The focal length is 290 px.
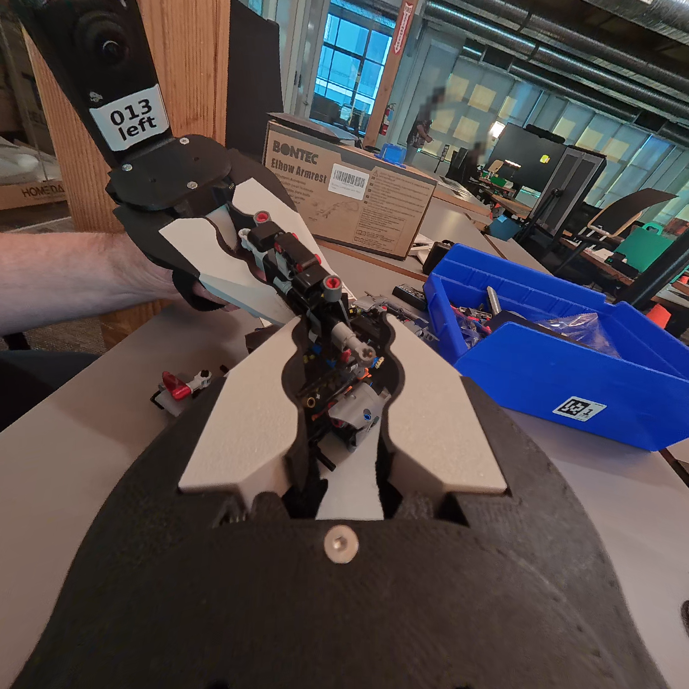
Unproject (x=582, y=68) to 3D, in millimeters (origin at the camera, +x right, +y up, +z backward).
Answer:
(3791, 4403, -4609)

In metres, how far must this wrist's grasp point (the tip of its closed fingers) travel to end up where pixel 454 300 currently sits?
0.348

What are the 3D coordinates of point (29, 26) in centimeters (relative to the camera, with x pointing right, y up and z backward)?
(-12.7, 12.8, -11.6)

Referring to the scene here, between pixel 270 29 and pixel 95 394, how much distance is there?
4.100 ft

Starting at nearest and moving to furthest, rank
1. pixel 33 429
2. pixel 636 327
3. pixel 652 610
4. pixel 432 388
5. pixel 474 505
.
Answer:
pixel 474 505 < pixel 432 388 < pixel 33 429 < pixel 652 610 < pixel 636 327

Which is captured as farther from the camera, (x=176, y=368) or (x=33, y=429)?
(x=176, y=368)

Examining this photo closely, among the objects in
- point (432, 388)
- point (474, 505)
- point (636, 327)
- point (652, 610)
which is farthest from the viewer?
point (636, 327)

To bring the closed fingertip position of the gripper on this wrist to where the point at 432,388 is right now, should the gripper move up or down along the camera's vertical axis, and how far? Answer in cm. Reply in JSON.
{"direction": "down", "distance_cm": 2.8}

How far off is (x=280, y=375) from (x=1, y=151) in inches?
100.18

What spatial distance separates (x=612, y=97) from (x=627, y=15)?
8.831 feet

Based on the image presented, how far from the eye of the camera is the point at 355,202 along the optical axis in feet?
1.613

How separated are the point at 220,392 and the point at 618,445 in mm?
439

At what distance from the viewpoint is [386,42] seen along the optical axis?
4811 millimetres

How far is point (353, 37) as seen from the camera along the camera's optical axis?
15.688 ft

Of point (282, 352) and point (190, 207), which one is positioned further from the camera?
point (190, 207)

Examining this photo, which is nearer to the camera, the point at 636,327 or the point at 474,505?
the point at 474,505

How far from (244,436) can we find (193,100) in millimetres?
536

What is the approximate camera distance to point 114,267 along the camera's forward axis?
0.247m

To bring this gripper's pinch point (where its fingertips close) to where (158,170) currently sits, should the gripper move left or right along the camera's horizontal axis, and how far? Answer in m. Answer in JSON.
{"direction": "left", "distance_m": 0.115}

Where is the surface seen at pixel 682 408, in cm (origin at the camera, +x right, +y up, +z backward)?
(33.2, -6.3, -28.4)

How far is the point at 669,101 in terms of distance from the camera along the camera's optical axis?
4504 mm

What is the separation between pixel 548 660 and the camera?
0.038 metres

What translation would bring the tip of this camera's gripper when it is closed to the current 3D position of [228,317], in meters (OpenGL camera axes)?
(-0.123, 0.014, -0.152)

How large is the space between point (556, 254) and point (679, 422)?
2497mm

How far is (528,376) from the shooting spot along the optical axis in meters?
0.282

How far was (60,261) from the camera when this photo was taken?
245mm

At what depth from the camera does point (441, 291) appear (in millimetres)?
396
